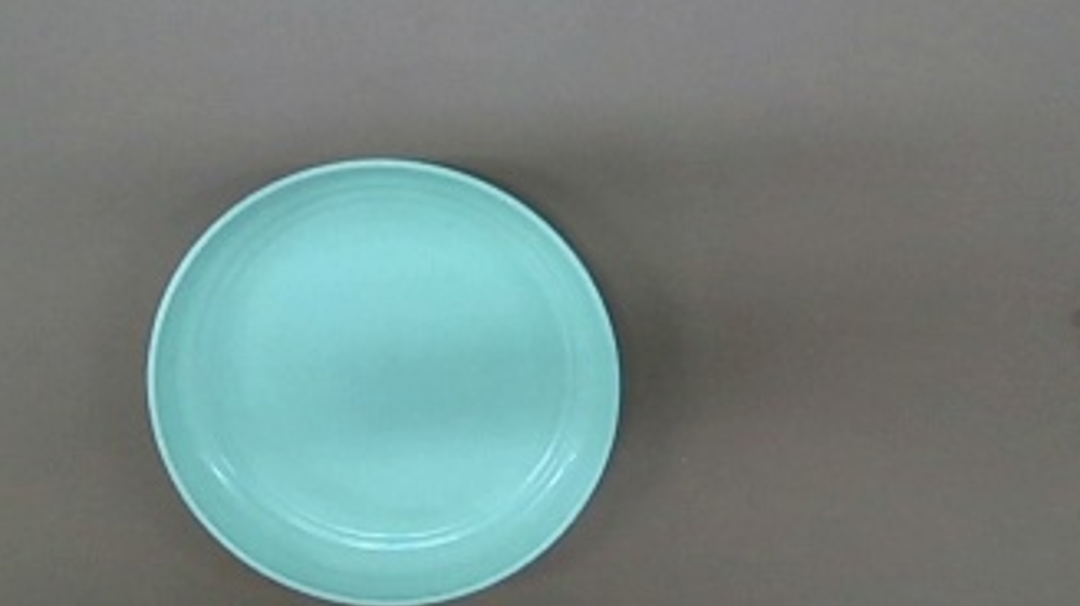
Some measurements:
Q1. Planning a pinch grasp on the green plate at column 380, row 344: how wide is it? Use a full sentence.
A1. The width across the green plate at column 380, row 344 works out to 7.8 inches.

